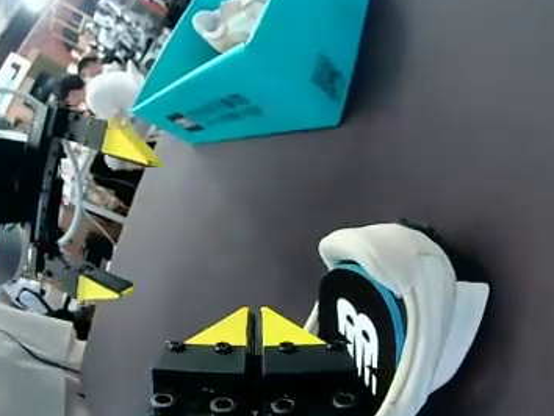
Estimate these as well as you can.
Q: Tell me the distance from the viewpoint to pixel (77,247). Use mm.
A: 2167 millimetres
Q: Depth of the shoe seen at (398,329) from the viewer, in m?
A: 0.14 metres
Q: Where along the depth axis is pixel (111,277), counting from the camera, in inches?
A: 8 inches
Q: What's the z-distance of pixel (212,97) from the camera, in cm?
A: 38 centimetres
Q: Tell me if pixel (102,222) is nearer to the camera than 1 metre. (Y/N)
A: N
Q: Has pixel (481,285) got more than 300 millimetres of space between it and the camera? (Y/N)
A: N
